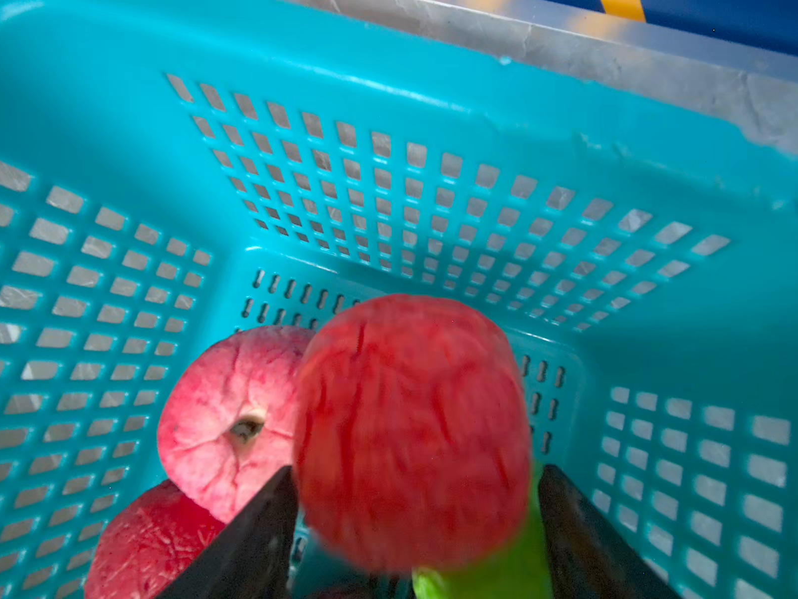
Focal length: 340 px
To get to the pale pink apple near 229,426 in this view, which way must the basket near 467,119 slide, left or right? left
in the picture, is the basket near 467,119 down or up relative to the pale pink apple near 229,426? up
Is 4cm forward too short, in the sense that the gripper's fingertips would stop short of the basket near 467,119? no
